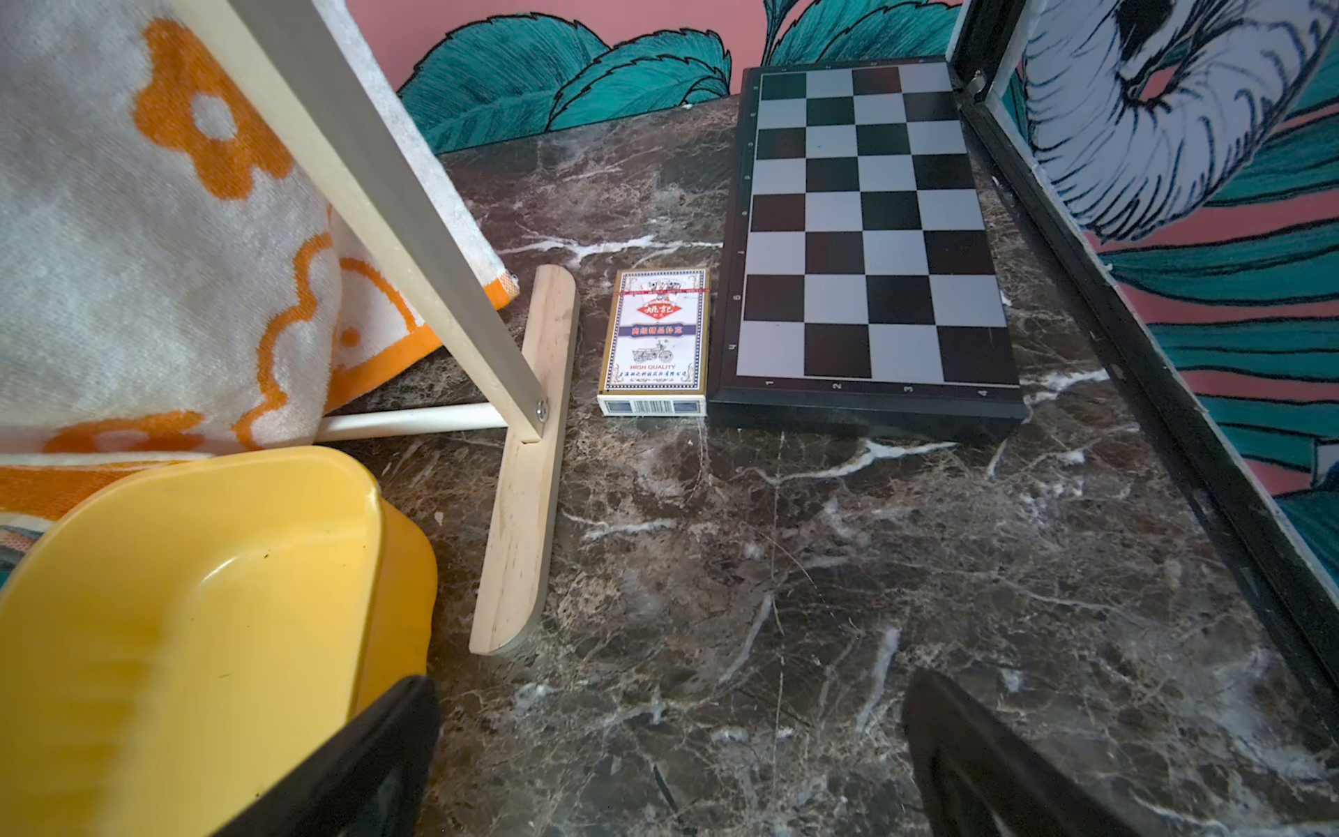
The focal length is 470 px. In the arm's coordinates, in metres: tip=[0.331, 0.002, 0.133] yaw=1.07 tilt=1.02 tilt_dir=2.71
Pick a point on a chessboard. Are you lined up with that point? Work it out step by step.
Chessboard: pixel (870, 217)
Where the gripper would land if lowered straight down: (700, 721)
Error right in the picture: about 0.109 m
Error up in the picture: about 0.233 m
Picture right, in the arm's axes = (cos(yaw), sin(yaw)) = (cos(1.07), sin(1.07)) = (0.480, 0.877)
Picture up, in the arm's axes = (-sin(yaw), cos(yaw)) = (-0.877, 0.480)
Move = error right * picture right + error up * picture up = 0.109 * (0.480, 0.877) + 0.233 * (-0.877, 0.480) = (-0.152, 0.207) m
Target = tip + move = (0.331, 0.002) + (-0.152, 0.207) = (0.179, 0.209) m
Distance to move = sqrt((-0.152)^2 + 0.207^2) = 0.257 m
Lined up (within 0.02 m)? 0.257 >= 0.02, so no
